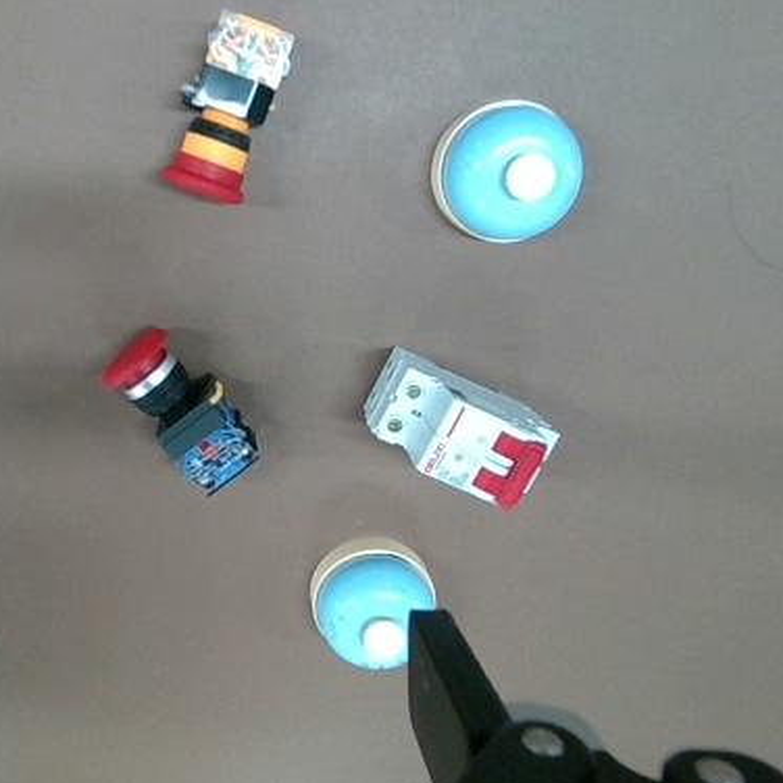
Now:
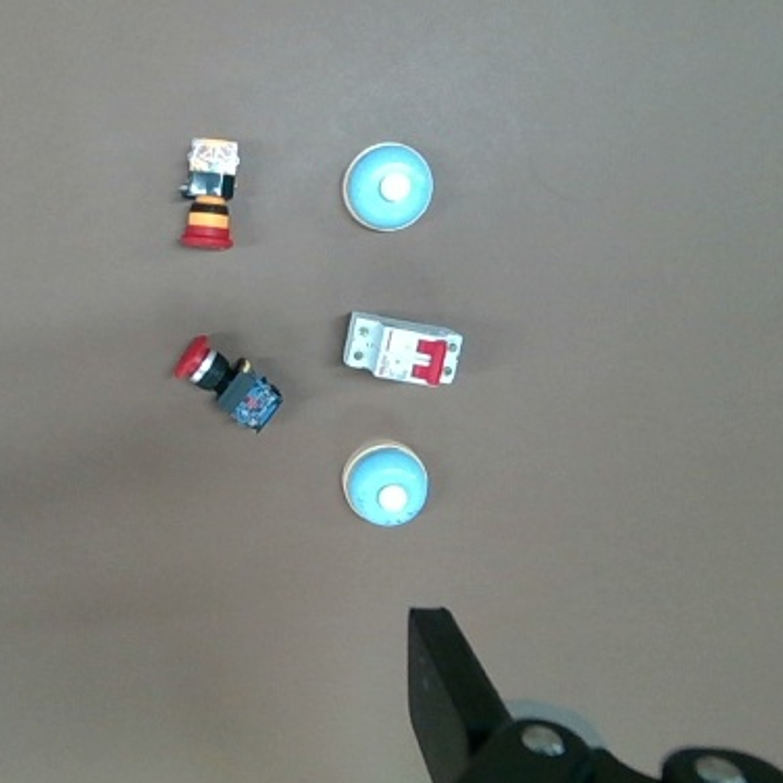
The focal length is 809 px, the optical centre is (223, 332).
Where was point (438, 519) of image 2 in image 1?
hidden
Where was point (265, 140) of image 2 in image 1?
[336, 46]
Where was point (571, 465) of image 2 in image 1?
[637, 632]
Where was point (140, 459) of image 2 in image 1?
[24, 483]
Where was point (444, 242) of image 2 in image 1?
[562, 278]
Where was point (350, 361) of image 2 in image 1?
[381, 429]
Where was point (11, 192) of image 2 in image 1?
out of view
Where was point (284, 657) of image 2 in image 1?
out of view
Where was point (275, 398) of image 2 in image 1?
[248, 452]
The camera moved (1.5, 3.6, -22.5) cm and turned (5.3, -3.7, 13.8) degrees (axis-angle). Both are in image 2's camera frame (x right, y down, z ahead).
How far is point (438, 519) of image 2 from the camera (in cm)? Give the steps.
Same point in image 1: hidden, so can't triangulate
Depth ~ 63.6 cm
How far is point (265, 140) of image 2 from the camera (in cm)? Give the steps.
Same point in image 1: (336, 46)
Lens distortion: small
Corrected for the turn = (336, 46) rotated by (-5.3, 3.7, -13.8) degrees = (324, 101)
Parallax in x = 324 - 265 = 59 px
Pixels from centre = 324 - 223 = 101 px
Depth = (focal length * move right - pixels from centre * move ahead) / parallax = (809 * 1.5 - 101 * (-22.5)) / 59 = (1213.5 - (-2272.5)) / 59 = 3486 / 59 = 59.1 cm
